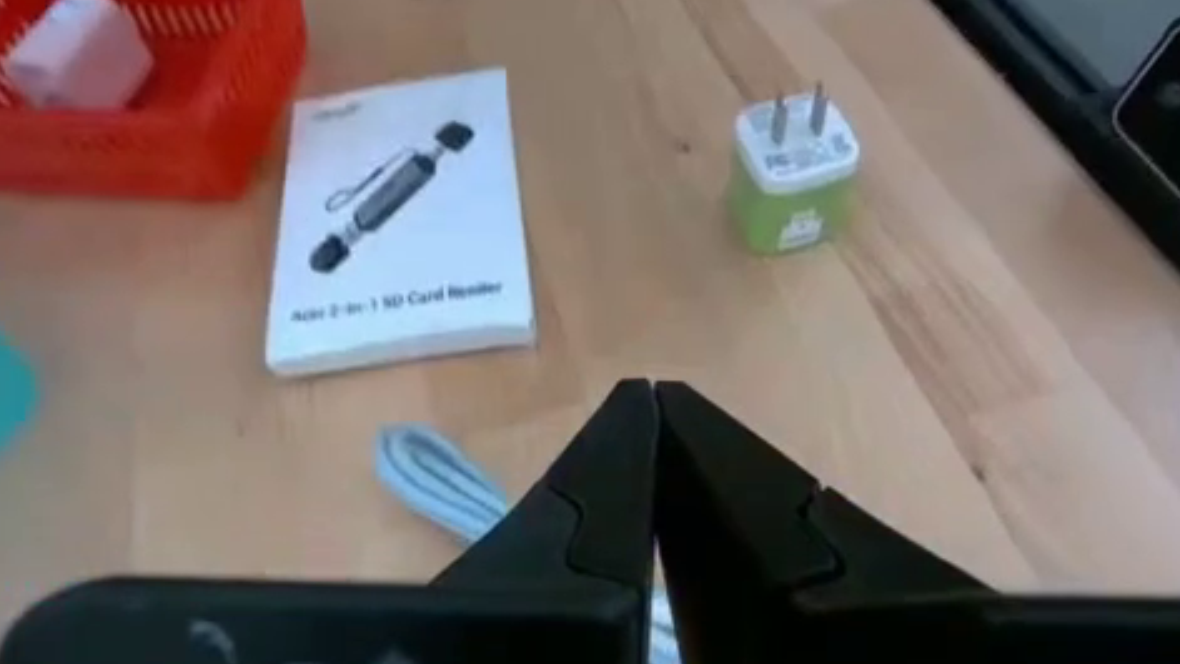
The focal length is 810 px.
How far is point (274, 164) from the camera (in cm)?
32.1
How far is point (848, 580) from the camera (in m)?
0.058
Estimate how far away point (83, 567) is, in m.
0.235
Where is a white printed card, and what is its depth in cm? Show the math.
Position in the image: (402, 224)
Endpoints: (278, 236), (520, 206)
Size in the image = √((520 − 278)² + (236 − 206)²) = 244 px
Real size ≈ 8.3 cm
Depth = focal length × real size / size in the image = 810 × 8.3 / 244 = 27.6 cm
